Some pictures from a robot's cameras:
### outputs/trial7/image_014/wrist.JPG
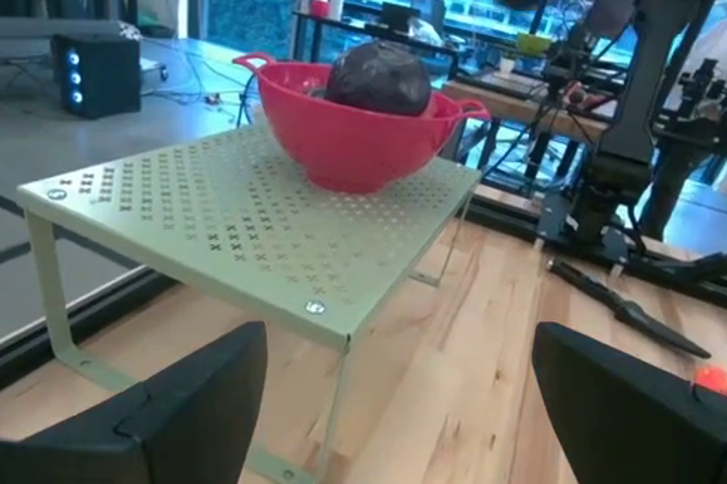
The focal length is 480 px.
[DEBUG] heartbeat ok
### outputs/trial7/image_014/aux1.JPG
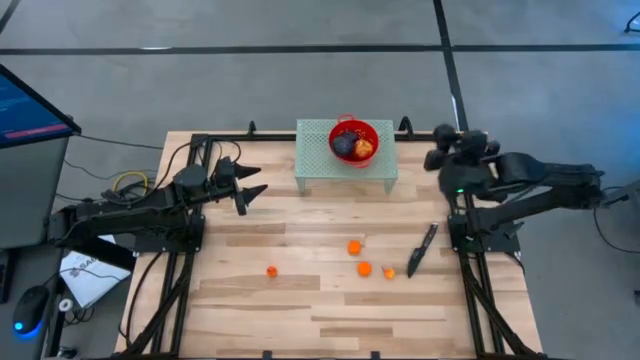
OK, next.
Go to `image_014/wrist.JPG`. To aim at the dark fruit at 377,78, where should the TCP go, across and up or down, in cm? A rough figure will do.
Adjust 0 cm to the left and 6 cm up.
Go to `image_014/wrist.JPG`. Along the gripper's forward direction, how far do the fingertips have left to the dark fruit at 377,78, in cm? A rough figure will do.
21 cm along the approach axis.
